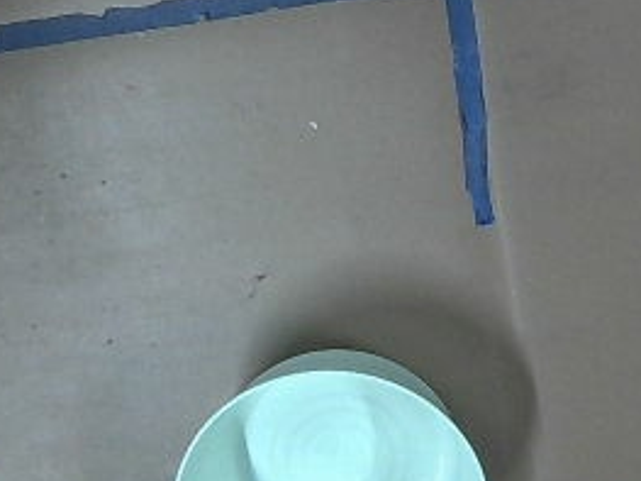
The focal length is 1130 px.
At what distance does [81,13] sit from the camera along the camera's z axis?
0.426 metres

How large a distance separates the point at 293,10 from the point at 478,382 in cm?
16.7

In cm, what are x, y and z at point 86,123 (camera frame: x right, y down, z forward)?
(-8.9, -4.5, 44.0)

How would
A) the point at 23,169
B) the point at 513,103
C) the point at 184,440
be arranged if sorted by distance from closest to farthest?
the point at 513,103 < the point at 23,169 < the point at 184,440

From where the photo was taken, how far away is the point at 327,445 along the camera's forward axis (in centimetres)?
47.1

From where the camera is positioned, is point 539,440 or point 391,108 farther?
point 539,440

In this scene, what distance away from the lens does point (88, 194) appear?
17.71 inches

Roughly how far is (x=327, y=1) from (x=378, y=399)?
0.160 meters

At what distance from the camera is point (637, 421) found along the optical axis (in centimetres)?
46.1

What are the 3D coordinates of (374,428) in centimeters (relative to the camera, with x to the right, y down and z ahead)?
(2.2, 7.5, 46.7)

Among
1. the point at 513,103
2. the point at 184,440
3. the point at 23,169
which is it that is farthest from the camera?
the point at 184,440

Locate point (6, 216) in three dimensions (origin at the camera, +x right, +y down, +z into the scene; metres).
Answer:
(-0.121, -0.010, 0.456)

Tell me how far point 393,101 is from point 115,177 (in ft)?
0.366

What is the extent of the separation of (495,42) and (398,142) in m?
0.054

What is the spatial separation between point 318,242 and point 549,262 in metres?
0.092

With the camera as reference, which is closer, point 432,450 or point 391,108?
point 391,108

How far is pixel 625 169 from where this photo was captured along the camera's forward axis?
0.426m

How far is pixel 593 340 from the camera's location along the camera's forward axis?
0.451 m

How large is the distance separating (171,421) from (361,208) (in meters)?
0.120

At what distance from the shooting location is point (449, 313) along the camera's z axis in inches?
17.82

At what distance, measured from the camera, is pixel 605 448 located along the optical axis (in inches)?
18.34

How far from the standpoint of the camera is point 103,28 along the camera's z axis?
42.7cm

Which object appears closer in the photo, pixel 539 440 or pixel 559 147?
pixel 559 147
